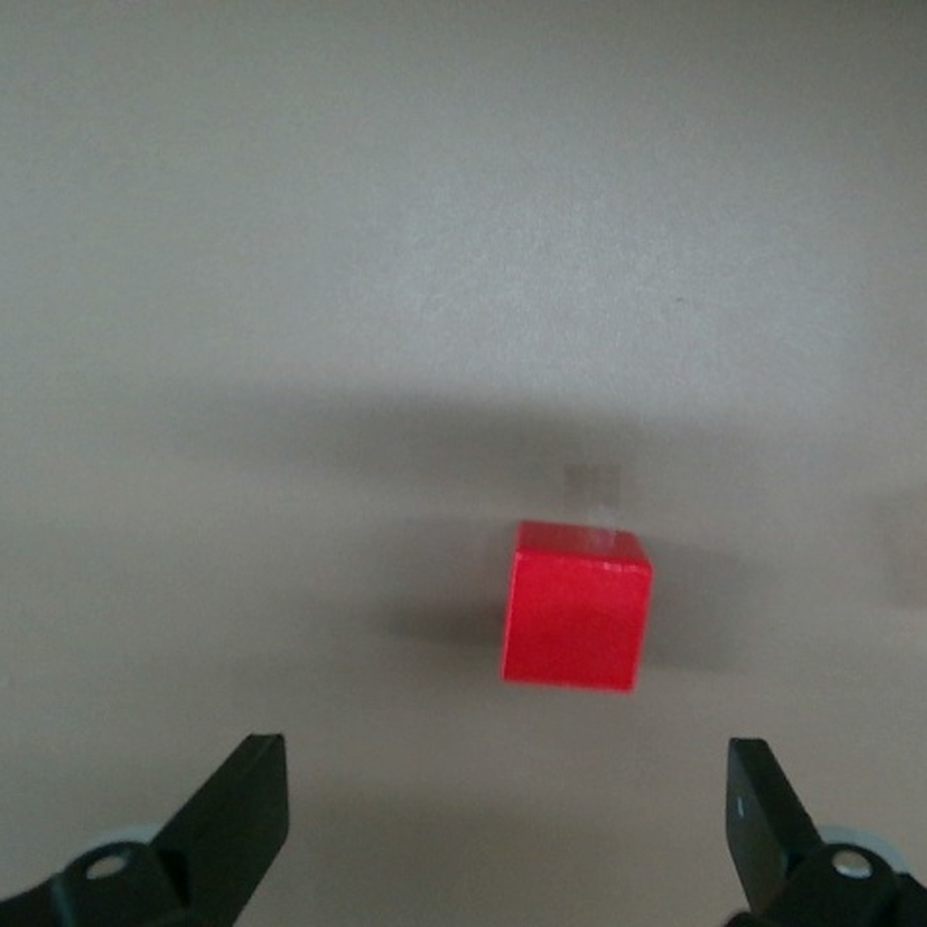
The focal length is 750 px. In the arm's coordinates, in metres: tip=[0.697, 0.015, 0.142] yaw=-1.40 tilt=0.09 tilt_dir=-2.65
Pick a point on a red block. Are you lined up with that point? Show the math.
Red block: at (582, 580)
Spot straight below the gripper: (518, 608)
Gap right in the image ~ 0.022 m
Gap up in the image ~ 0.009 m
Image right, in the arm's axes = (cos(yaw), sin(yaw)) = (cos(-1.40), sin(-1.40)) = (0.170, -0.985)
Image up, in the arm's axes = (-sin(yaw), cos(yaw)) = (0.985, 0.170)
Move = gap right * image right + gap up * image up = 0.022 * (0.170, -0.985) + 0.009 * (0.985, 0.170) = (0.013, -0.020) m
Target = tip + move = (0.697, 0.015) + (0.013, -0.020) = (0.710, -0.005) m
Distance to move = sqrt(0.013**2 + (-0.020)**2) = 0.024 m
Lined up (within 0.02 m)? 0.024 >= 0.02, so no
